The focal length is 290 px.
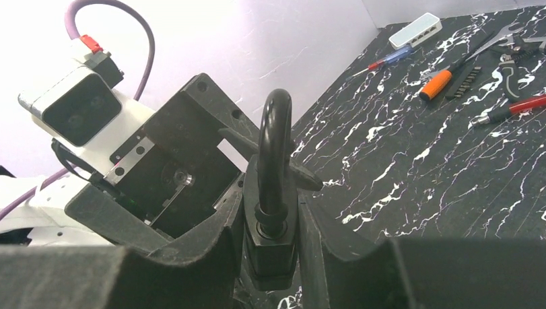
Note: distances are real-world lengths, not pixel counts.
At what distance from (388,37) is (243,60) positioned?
1.288 feet

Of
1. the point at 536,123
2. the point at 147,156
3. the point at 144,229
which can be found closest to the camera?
the point at 144,229

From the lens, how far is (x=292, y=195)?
130 mm

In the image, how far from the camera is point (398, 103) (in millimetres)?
587

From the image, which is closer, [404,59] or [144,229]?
[144,229]

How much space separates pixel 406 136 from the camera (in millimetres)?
517

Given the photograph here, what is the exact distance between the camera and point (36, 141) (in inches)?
24.17

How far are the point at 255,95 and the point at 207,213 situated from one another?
1.956ft

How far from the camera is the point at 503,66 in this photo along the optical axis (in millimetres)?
469

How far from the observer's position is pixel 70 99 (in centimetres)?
17.4

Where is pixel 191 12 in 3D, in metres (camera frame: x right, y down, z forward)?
(-0.186, -0.325, 0.672)

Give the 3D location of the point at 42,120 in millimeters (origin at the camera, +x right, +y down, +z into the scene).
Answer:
(-133, -20, 168)

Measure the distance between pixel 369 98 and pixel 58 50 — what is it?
2.160 feet

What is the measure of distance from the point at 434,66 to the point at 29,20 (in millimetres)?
797

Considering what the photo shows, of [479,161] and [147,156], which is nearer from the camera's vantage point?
[147,156]

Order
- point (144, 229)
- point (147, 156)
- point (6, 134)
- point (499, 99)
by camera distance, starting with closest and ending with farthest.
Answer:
1. point (144, 229)
2. point (147, 156)
3. point (499, 99)
4. point (6, 134)

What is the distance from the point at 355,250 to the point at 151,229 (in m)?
0.14

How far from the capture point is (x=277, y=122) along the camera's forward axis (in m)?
0.10

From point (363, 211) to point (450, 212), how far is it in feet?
0.42

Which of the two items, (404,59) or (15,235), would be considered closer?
(15,235)

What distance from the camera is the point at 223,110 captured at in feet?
0.71

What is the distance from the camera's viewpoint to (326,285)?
2.82 inches

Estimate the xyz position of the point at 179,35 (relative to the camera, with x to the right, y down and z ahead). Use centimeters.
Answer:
(-21.5, -27.4, 67.4)
